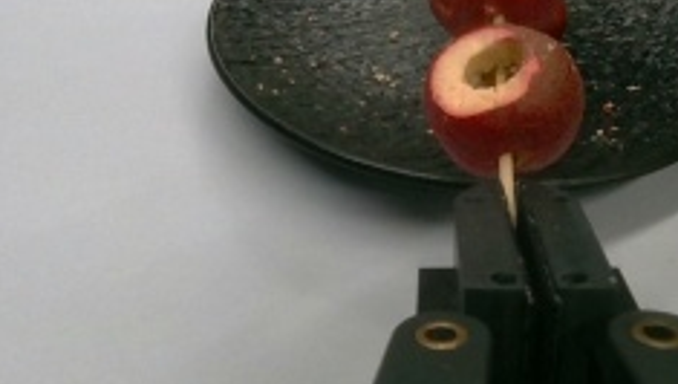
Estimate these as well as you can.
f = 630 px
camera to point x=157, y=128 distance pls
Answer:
234 millimeters
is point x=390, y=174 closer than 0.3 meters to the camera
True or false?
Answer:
true
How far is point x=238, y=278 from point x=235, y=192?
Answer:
36 millimeters
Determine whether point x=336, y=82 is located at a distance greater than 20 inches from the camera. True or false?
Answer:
false
